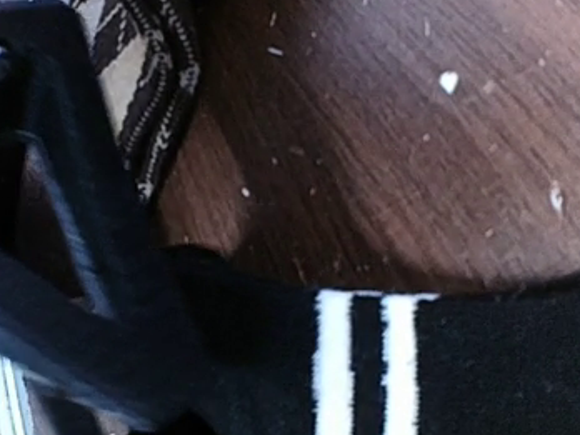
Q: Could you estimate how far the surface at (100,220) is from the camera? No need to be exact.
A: Around 0.08 m.
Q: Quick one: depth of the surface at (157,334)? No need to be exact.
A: Around 0.08 m.
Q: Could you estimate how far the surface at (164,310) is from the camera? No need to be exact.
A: Around 0.08 m.
